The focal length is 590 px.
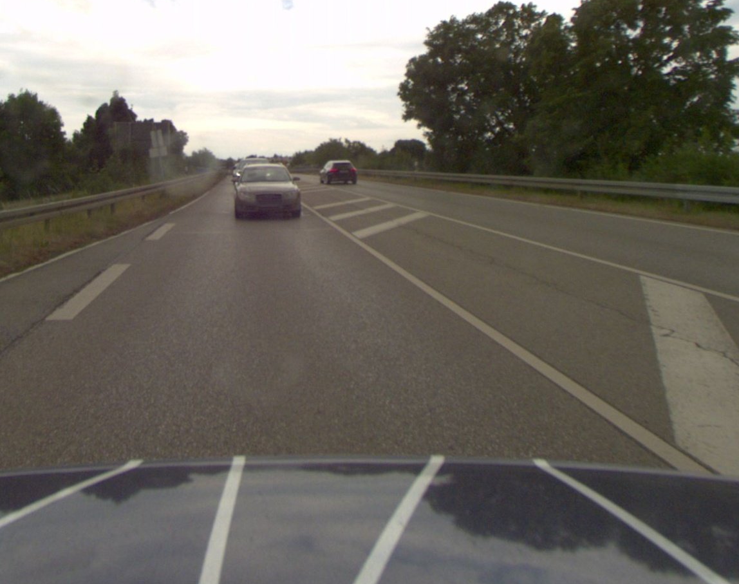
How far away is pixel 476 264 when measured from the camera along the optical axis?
31.2ft

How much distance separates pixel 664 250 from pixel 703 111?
15459 mm

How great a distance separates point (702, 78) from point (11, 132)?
43989 mm

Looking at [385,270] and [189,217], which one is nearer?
[385,270]

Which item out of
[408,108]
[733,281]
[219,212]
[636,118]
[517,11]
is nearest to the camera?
[733,281]

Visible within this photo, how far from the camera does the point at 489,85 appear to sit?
29.8 metres

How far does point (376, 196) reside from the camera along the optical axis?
2411 cm

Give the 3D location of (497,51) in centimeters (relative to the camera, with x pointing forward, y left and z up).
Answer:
(2942, -629, 1189)

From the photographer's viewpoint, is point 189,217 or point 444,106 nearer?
point 189,217

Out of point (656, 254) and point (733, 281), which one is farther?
point (656, 254)

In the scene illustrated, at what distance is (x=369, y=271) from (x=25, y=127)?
44035 millimetres

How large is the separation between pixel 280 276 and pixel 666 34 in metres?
22.0

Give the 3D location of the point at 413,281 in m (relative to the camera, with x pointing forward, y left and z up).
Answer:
(8.18, -0.51, 0.16)

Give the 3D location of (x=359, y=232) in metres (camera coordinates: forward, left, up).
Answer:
(13.13, 0.29, 1.30)

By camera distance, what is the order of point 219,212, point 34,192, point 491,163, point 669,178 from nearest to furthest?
point 219,212 → point 669,178 → point 491,163 → point 34,192

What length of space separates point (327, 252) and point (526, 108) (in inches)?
1000

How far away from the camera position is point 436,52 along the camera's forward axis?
33281 mm

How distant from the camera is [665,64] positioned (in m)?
26.3

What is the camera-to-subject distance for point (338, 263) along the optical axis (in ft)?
31.0

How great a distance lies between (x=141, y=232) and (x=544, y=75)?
19.8 metres

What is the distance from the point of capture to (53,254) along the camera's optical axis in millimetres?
9222

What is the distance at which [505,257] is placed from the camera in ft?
33.2

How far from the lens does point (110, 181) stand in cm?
1901
